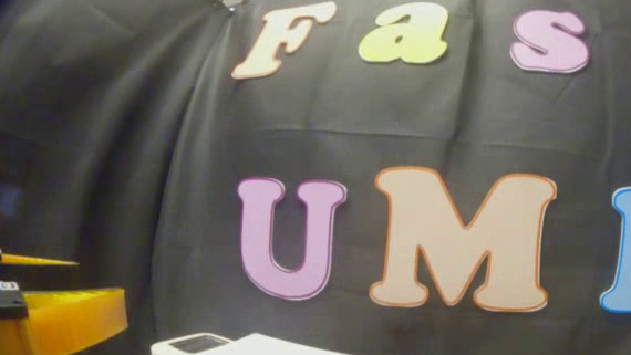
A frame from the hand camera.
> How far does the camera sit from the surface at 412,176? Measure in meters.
0.724 m
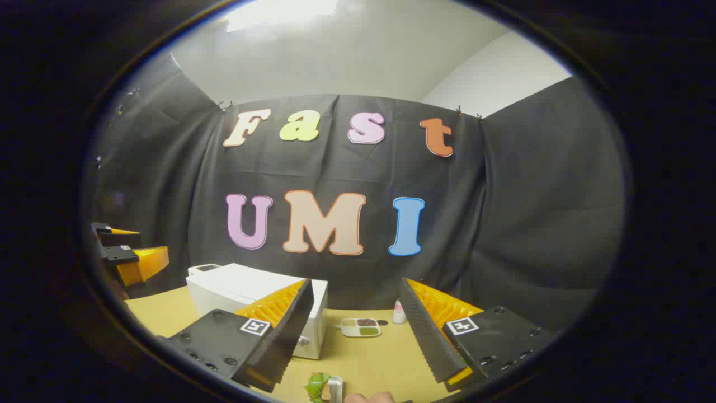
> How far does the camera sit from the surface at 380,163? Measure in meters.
0.872 m
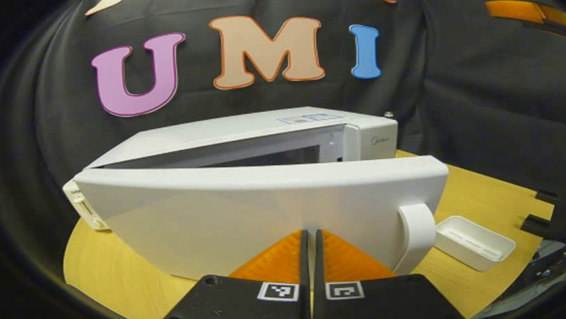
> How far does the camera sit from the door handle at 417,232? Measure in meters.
0.118 m
